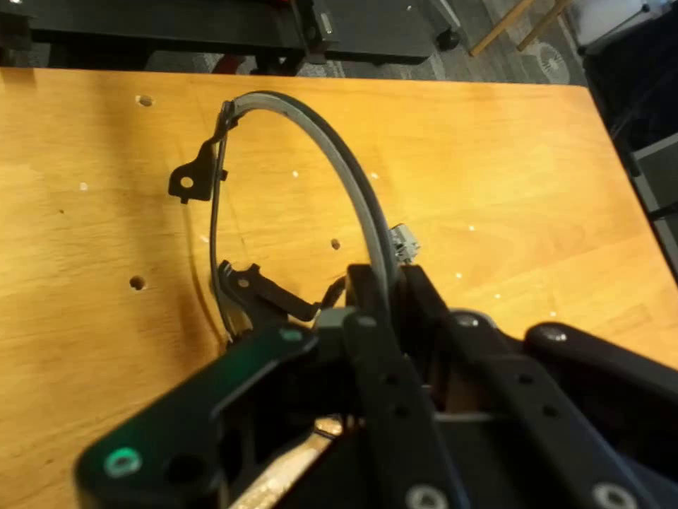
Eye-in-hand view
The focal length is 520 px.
the surface at column 455, row 36-the surface at column 622, row 129 closer to camera ... the surface at column 455, row 36
camera range to the surface at column 431, row 389 ... 136 mm
straight-line distance the surface at column 455, row 36 to the surface at column 431, row 389 ... 1971 mm
depth diff the surface at column 600, row 184 - the surface at column 52, row 348 ... 390 mm
Euclidean the surface at column 147, row 211–the surface at column 622, row 129 ... 2590 mm
direct distance the surface at column 600, row 184–the surface at column 529, row 62 ... 1810 mm
distance camera to the surface at column 529, row 62 ... 2259 mm
